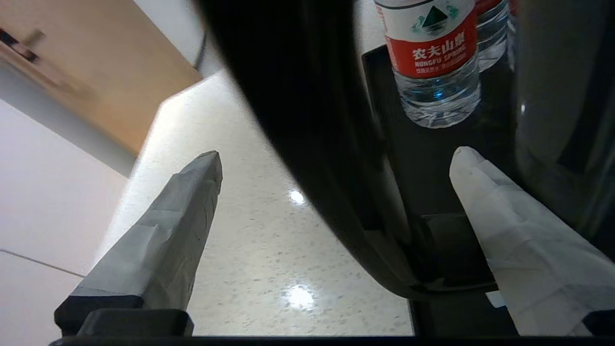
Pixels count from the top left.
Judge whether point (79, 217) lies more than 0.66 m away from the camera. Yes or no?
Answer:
Yes.
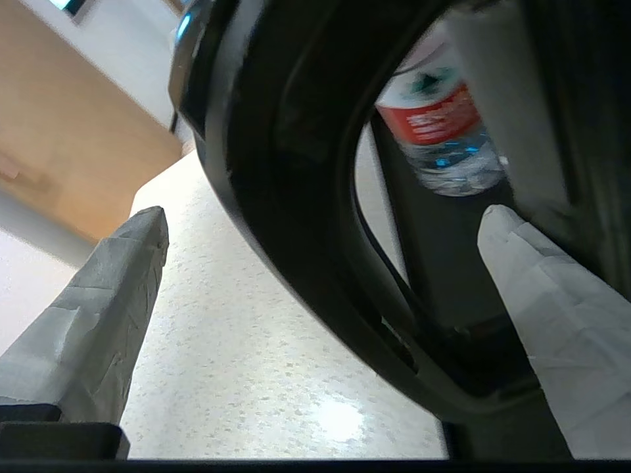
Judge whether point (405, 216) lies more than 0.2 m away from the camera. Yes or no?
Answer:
Yes.
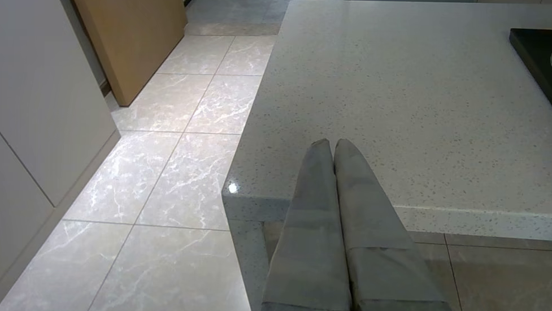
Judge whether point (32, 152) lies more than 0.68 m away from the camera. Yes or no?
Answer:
Yes.
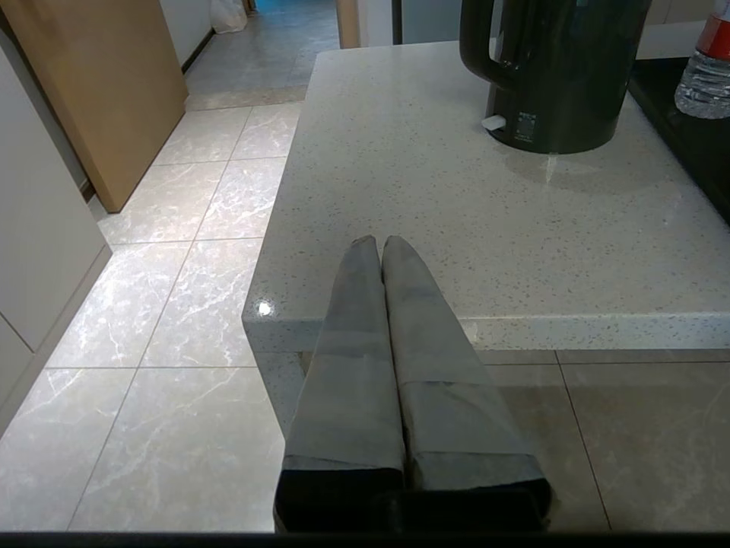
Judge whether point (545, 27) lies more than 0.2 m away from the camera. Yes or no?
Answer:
Yes.
